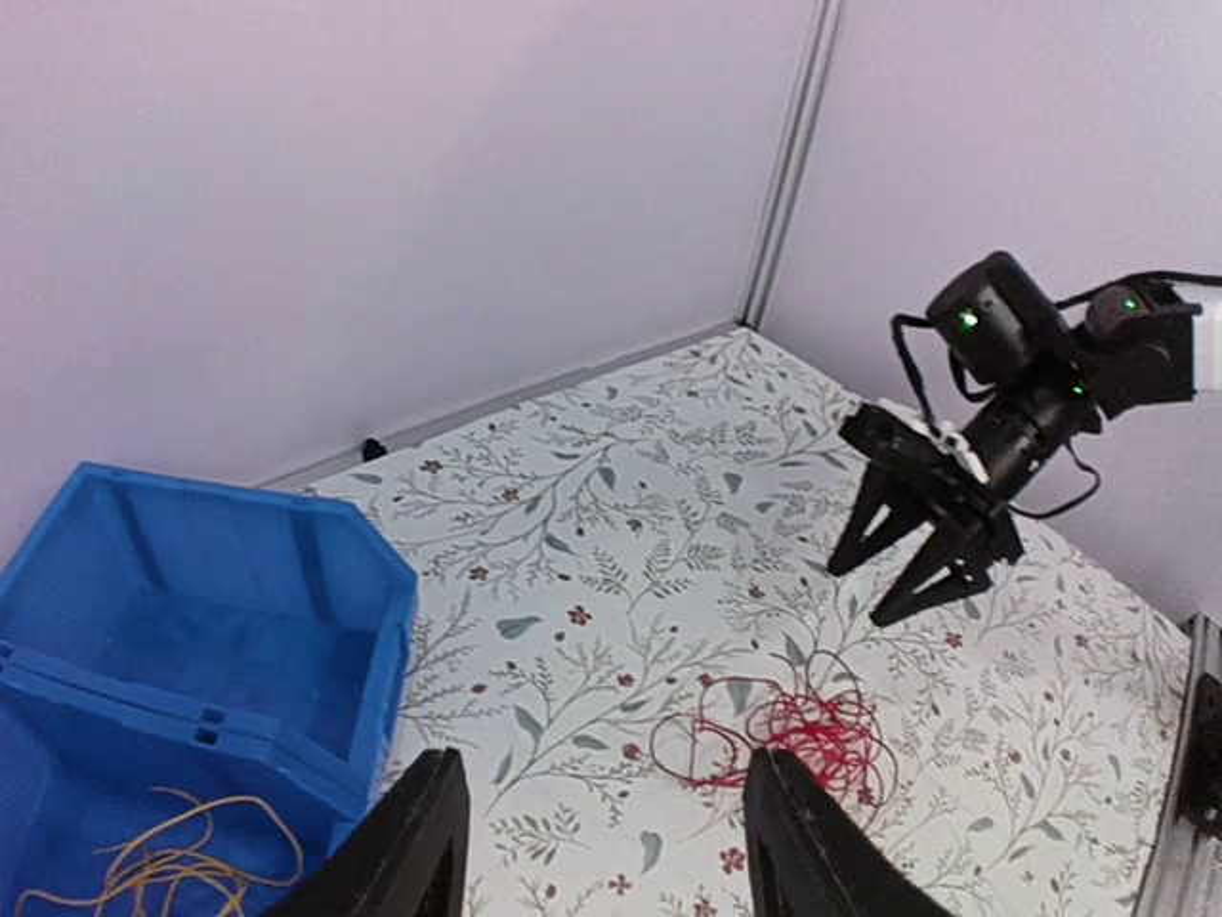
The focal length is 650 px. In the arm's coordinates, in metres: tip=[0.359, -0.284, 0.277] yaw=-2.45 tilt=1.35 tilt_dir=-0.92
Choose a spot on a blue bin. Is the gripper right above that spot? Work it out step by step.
Blue bin: at (205, 640)
Going straight down, the gripper lands: below the image
Gap right in the image ≈ -0.229 m
Gap up in the image ≈ 0.172 m
Image right, in the arm's axes = (cos(yaw), sin(yaw)) = (cos(-2.45), sin(-2.45)) = (-0.770, -0.638)
Image up, in the arm's axes = (-sin(yaw), cos(yaw)) = (0.638, -0.770)
Move = gap right × image right + gap up × image up = -0.229 × (-0.770, -0.638) + 0.172 × (0.638, -0.770) = (0.286, 0.014) m
New position = tip + move = (0.359, -0.284) + (0.286, 0.014) = (0.645, -0.270) m
Length of the move = √(0.286² + 0.014²) = 0.286 m
Lined up (within 0.02 m)? 0.286 ≥ 0.02, so no
